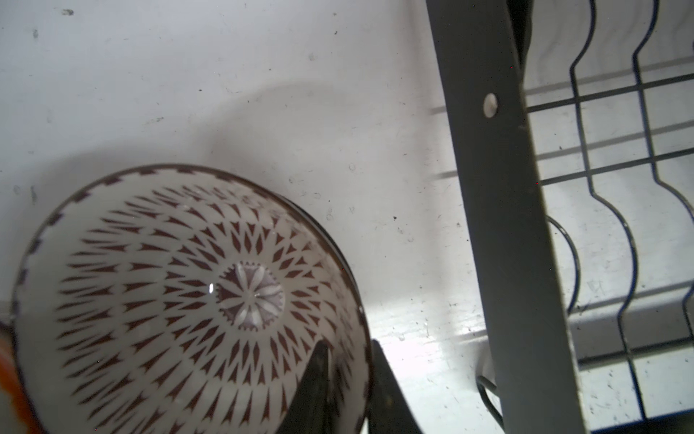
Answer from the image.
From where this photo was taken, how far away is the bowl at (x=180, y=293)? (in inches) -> 4.9 inches
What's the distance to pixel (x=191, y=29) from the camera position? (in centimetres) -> 15.2 centimetres
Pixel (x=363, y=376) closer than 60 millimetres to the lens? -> no
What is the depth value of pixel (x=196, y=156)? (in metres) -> 0.149 metres
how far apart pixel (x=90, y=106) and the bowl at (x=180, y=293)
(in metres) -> 0.127 metres
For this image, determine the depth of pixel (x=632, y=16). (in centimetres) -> 13.6 centimetres
